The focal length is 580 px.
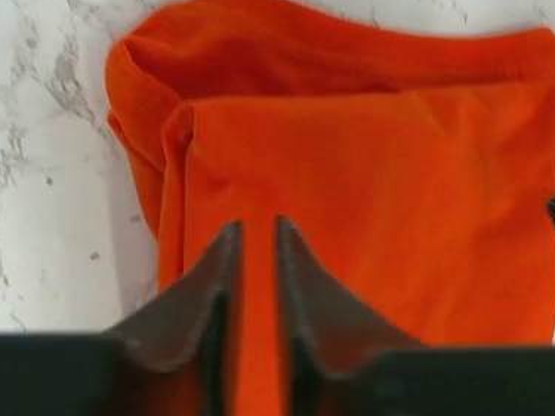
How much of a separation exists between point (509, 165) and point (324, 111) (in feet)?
0.358

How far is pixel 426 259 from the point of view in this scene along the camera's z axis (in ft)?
0.862

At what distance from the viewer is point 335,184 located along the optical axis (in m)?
0.223

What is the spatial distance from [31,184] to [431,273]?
177mm

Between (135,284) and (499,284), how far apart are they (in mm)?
170

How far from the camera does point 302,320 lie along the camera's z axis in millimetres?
86

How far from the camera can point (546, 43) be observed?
0.304m

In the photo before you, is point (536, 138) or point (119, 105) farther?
point (536, 138)

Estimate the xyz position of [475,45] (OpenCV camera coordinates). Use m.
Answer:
(0.102, -0.084, 0.294)

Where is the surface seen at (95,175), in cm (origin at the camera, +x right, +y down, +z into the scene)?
(-7.7, -1.4, 24.3)

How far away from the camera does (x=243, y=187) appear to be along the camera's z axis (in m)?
0.208

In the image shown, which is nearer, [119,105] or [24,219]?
[119,105]

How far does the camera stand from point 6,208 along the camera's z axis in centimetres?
23.3

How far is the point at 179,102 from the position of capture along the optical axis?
21.5cm

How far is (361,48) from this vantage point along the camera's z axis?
0.270m

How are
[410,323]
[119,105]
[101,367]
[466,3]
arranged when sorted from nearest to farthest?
1. [101,367]
2. [119,105]
3. [410,323]
4. [466,3]

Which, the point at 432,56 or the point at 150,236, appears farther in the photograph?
the point at 432,56

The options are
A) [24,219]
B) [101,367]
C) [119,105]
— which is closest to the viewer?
[101,367]

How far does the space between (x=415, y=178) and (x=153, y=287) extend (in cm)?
12.3

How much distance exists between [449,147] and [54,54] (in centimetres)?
17.1

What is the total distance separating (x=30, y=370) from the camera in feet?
0.111

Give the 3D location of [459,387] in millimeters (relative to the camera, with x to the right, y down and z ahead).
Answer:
(10, 10, 34)

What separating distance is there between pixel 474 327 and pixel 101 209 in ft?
0.595
